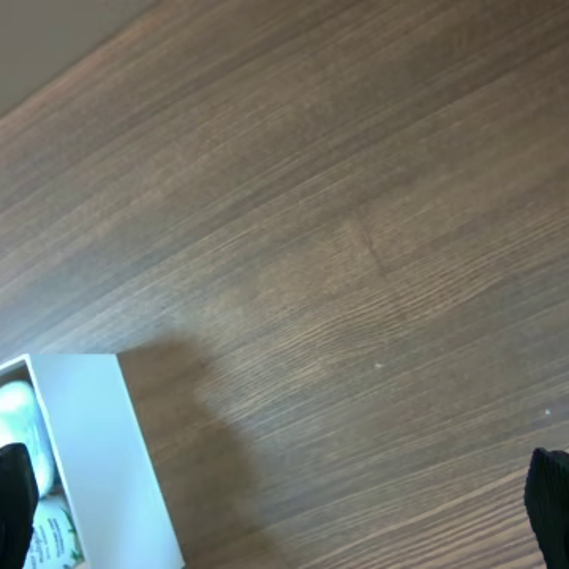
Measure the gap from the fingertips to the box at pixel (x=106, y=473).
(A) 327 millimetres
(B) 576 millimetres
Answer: A
